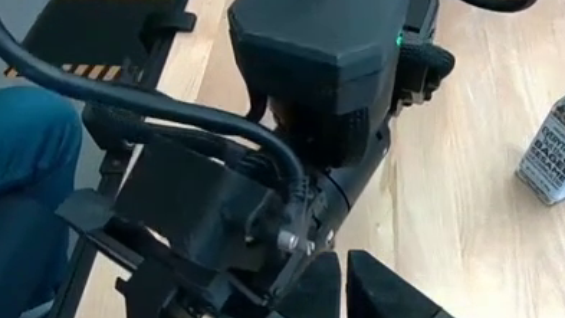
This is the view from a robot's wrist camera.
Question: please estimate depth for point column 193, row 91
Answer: 45.9cm

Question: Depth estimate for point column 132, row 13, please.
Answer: 192.2cm

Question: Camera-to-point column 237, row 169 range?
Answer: 16.8cm

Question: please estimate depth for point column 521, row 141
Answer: 39.3cm

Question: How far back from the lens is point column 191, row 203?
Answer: 15.9cm

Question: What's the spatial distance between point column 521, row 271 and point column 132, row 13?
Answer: 189.5cm

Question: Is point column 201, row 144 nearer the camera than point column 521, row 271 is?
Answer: Yes

